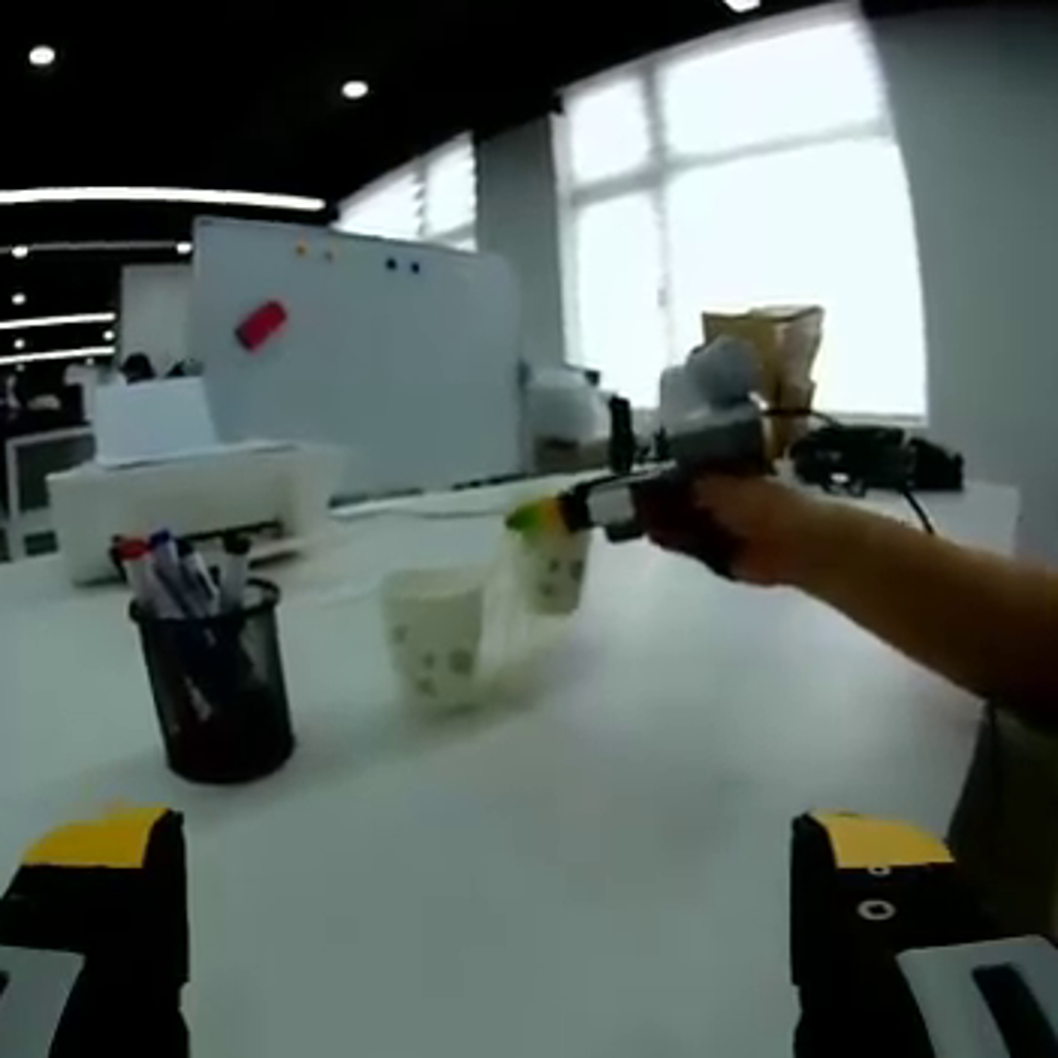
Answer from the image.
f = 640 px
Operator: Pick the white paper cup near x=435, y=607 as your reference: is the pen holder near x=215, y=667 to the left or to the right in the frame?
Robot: left
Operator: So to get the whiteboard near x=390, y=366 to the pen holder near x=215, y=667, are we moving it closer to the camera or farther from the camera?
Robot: closer
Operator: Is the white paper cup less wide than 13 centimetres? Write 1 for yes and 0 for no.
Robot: 1
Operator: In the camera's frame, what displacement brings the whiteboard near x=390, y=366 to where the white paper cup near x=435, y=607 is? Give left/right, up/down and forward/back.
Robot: right: 16.9 centimetres; down: 41.7 centimetres; back: 104.0 centimetres
